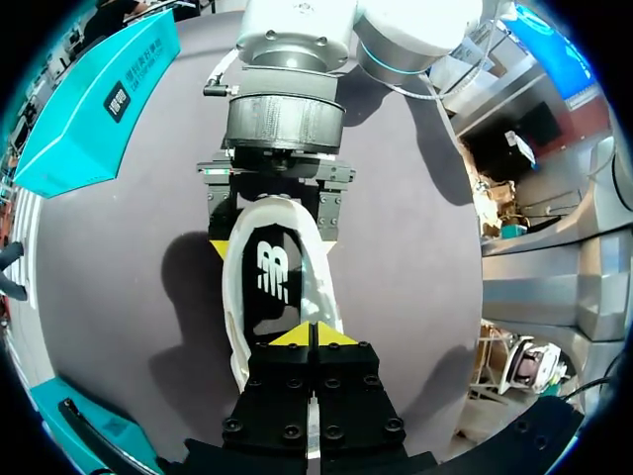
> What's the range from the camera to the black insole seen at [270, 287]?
197 millimeters
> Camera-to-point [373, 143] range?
292 millimeters
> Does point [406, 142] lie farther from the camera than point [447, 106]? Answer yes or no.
No
